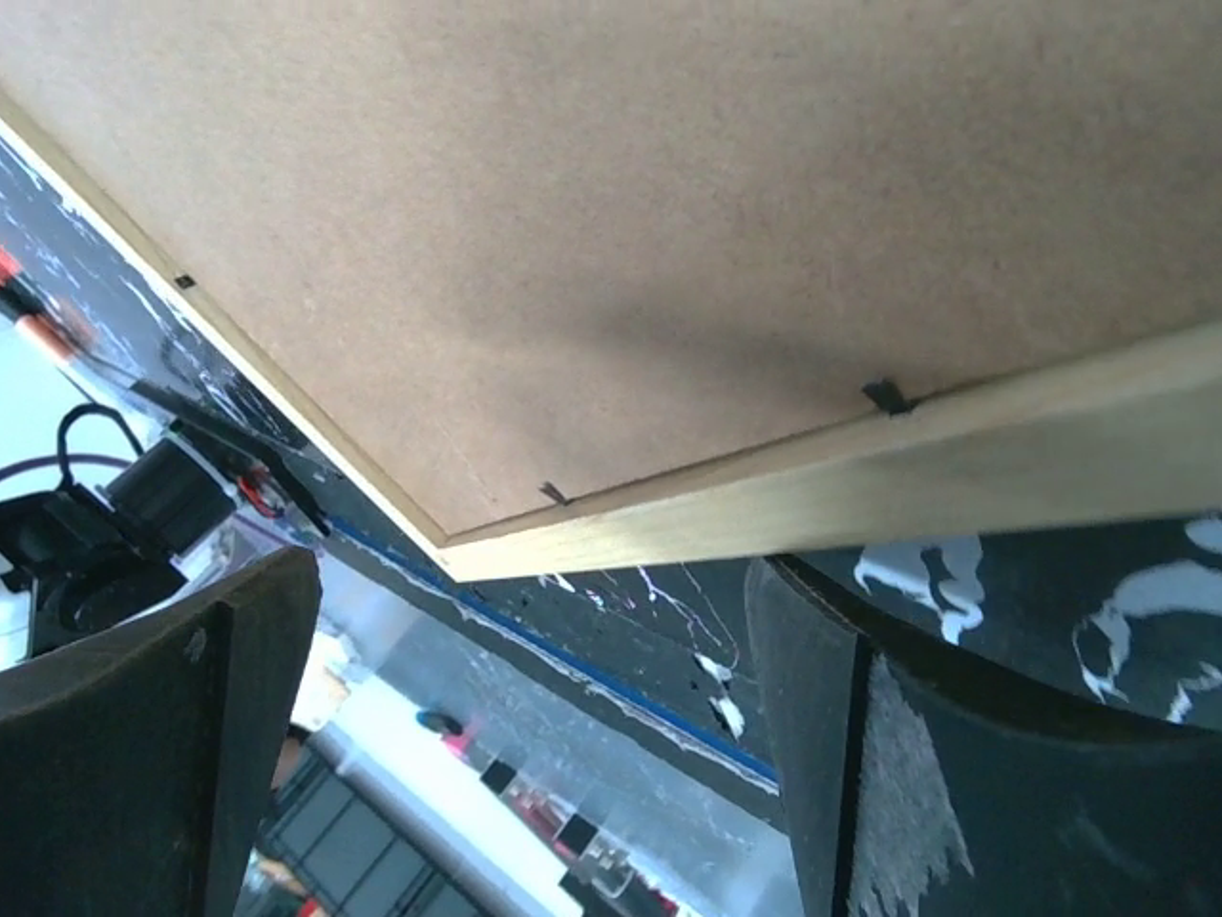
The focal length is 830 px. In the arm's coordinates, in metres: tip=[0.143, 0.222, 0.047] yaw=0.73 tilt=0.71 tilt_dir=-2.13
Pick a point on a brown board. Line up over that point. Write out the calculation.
Brown board: at (577, 230)
Spot straight below the gripper: (638, 441)
Error right in the picture ≈ -0.016 m
Error up in the picture ≈ 0.047 m
Picture right, in the arm's axes = (cos(yaw), sin(yaw)) = (cos(0.73), sin(0.73)) = (0.745, 0.667)
Picture up, in the arm's axes = (-sin(yaw), cos(yaw)) = (-0.667, 0.745)
Move = error right * picture right + error up * picture up = -0.016 * (0.745, 0.667) + 0.047 * (-0.667, 0.745) = (-0.043, 0.024) m
Target = tip + move = (0.143, 0.222) + (-0.043, 0.024) = (0.100, 0.246) m
Length of the move = sqrt((-0.043)^2 + 0.024^2) = 0.049 m
Lined up already (within 0.02 m)? 0.049 >= 0.02, so no
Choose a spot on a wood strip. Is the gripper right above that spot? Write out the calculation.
Wood strip: at (1219, 415)
Spot straight below the gripper: (638, 441)
Error right in the picture ≈ 0.064 m
Error up in the picture ≈ 0.074 m
Picture right, in the arm's axes = (cos(yaw), sin(yaw)) = (cos(0.73), sin(0.73)) = (0.745, 0.667)
Picture up, in the arm's axes = (-sin(yaw), cos(yaw)) = (-0.667, 0.745)
Move = error right * picture right + error up * picture up = 0.064 * (0.745, 0.667) + 0.074 * (-0.667, 0.745) = (-0.002, 0.098) m
Target = tip + move = (0.143, 0.222) + (-0.002, 0.098) = (0.141, 0.320) m
Length of the move = sqrt((-0.002)^2 + 0.098^2) = 0.098 m
Lined up (within 0.02 m)? 0.098 >= 0.02, so no
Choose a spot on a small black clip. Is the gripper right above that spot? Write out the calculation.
Small black clip: at (892, 402)
Spot straight below the gripper: (638, 441)
Error right in the picture ≈ 0.037 m
Error up in the picture ≈ 0.049 m
Picture right, in the arm's axes = (cos(yaw), sin(yaw)) = (cos(0.73), sin(0.73)) = (0.745, 0.667)
Picture up, in the arm's axes = (-sin(yaw), cos(yaw)) = (-0.667, 0.745)
Move = error right * picture right + error up * picture up = 0.037 * (0.745, 0.667) + 0.049 * (-0.667, 0.745) = (-0.005, 0.061) m
Target = tip + move = (0.143, 0.222) + (-0.005, 0.061) = (0.138, 0.283) m
Length of the move = sqrt((-0.005)^2 + 0.061^2) = 0.061 m
Lined up (within 0.02 m)? 0.061 >= 0.02, so no
